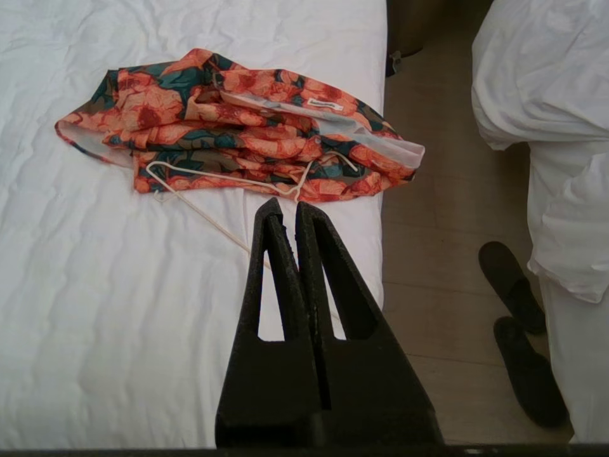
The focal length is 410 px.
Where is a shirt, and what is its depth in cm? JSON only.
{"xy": [242, 127], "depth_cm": 62.5}
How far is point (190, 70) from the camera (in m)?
0.632
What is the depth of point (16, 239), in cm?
58.2
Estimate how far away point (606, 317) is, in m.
0.714
